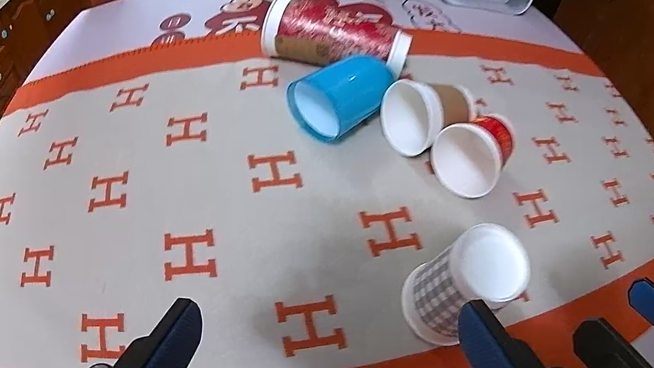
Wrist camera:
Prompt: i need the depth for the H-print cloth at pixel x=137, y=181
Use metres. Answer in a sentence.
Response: In this image, the depth of the H-print cloth at pixel x=137, y=181 is roughly 0.31 m.

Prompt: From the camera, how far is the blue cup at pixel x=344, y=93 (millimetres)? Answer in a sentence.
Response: The blue cup at pixel x=344, y=93 appears at a camera distance of 311 mm.

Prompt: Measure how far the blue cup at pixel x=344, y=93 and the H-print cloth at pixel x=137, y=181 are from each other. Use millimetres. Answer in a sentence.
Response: distance from the blue cup at pixel x=344, y=93 to the H-print cloth at pixel x=137, y=181 is roughly 224 mm

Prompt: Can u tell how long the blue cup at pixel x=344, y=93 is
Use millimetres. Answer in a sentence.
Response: The overall length of the blue cup at pixel x=344, y=93 works out to 115 mm.

